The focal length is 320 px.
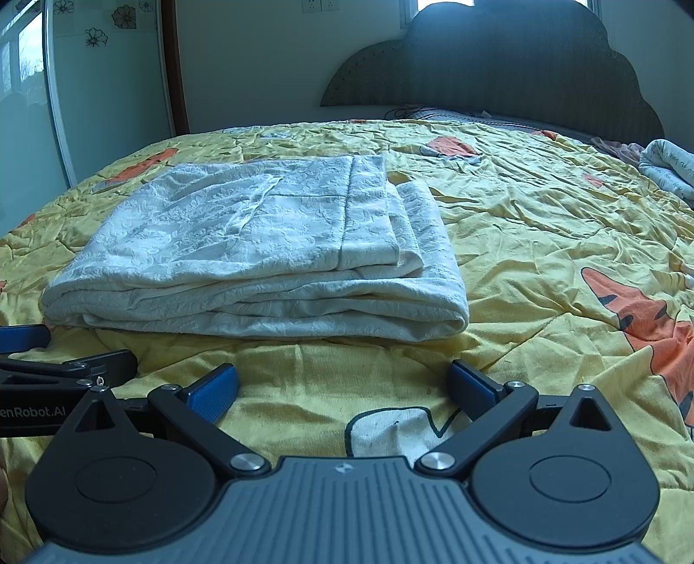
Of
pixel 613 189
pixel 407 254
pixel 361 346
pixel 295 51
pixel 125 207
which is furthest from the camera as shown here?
pixel 295 51

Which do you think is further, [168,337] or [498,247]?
[498,247]

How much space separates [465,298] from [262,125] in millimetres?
1497

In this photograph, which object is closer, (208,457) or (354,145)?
(208,457)

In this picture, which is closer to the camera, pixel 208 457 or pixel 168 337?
pixel 208 457

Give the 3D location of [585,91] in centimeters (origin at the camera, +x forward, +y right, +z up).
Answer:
(102.0, 117.6, 97.4)

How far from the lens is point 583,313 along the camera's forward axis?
15.7 cm

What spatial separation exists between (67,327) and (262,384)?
156 mm

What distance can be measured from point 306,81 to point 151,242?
1354mm

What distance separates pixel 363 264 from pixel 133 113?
1.388 m

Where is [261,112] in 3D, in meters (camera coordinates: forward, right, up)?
(1.307, -0.383, 0.831)

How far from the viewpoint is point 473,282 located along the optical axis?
180 millimetres

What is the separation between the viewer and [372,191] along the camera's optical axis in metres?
0.240

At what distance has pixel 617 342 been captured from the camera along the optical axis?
5.41 inches

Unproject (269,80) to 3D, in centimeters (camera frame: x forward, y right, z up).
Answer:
(121.4, -33.8, 95.5)

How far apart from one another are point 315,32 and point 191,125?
75.3 cm

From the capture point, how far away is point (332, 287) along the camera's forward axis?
158 millimetres

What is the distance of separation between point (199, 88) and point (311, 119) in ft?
1.932

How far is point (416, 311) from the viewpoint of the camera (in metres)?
0.147

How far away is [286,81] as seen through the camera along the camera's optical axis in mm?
1218

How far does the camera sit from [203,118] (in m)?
1.319

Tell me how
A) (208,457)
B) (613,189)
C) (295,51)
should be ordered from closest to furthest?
(208,457) < (613,189) < (295,51)

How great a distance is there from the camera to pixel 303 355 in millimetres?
142
